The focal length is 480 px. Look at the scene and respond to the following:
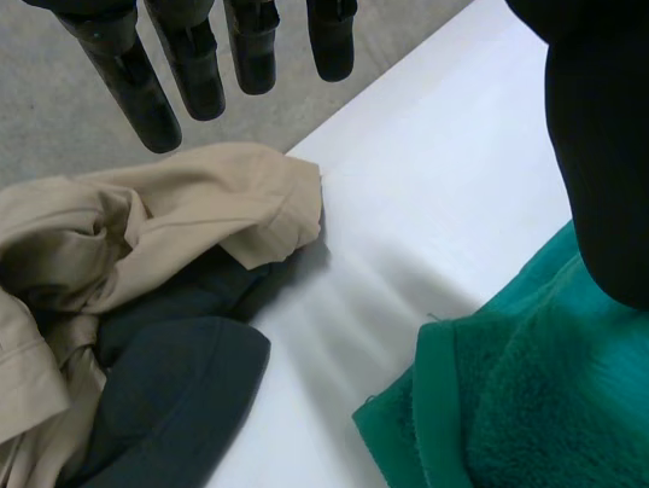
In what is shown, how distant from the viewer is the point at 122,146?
1.901 feet

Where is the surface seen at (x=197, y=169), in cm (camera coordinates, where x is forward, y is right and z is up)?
(35.8, -9.4, 5.5)

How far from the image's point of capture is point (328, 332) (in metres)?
0.271

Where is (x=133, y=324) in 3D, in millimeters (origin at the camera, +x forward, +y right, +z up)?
(293, -117, -49)

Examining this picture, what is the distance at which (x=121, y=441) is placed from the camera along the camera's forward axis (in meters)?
0.270

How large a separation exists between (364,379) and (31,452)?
19.8 centimetres

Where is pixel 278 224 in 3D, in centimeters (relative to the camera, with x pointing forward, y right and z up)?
(29.1, -2.8, 1.2)

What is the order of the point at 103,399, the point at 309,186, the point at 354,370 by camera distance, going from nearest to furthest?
the point at 354,370
the point at 103,399
the point at 309,186

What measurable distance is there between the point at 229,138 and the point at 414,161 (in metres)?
0.314

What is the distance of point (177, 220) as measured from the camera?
284 millimetres

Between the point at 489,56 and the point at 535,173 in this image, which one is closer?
the point at 535,173

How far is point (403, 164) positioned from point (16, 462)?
1.050 feet

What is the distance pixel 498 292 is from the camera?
0.203m

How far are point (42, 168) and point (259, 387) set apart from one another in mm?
444

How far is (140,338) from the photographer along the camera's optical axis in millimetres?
284

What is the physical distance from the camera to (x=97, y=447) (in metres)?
0.280

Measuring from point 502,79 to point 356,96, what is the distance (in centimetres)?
28.1

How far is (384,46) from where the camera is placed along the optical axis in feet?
2.069

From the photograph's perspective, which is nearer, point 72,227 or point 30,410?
point 30,410

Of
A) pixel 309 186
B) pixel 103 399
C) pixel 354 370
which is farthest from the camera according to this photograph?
pixel 309 186

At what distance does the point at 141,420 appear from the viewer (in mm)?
264

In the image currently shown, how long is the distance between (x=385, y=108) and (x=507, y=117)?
0.206m

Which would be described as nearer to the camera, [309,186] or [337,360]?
[337,360]
